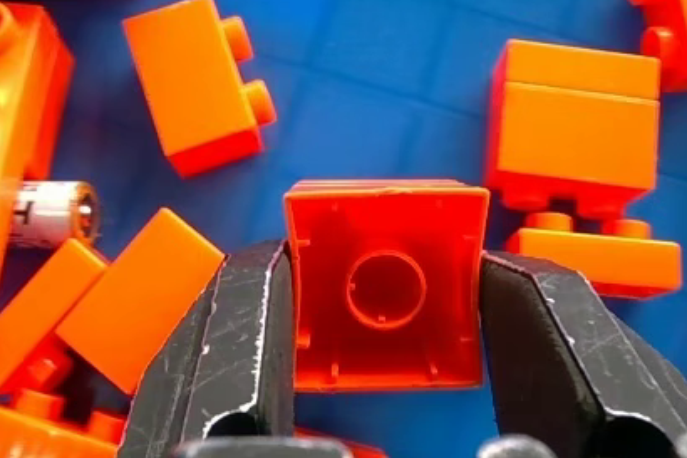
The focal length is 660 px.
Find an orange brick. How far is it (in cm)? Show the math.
Location: (138, 302)
Edge pixels: (92, 364), (198, 234)
Apparent span = √((198 − 92)² + (364 − 234)²) = 168 px
True span ≈ 2.9 cm
Depth = focal length × true span / apparent span = 660 × 2.9 / 168 = 11.4 cm
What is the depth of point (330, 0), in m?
0.14
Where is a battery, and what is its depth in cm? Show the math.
Location: (56, 212)
Edge pixels: (14, 214), (99, 214)
Apparent span = 99 − 14 = 85 px
True span ≈ 1.5 cm
Depth = focal length × true span / apparent span = 660 × 1.5 / 85 = 11.6 cm
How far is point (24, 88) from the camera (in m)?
0.12
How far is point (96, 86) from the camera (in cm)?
13.8
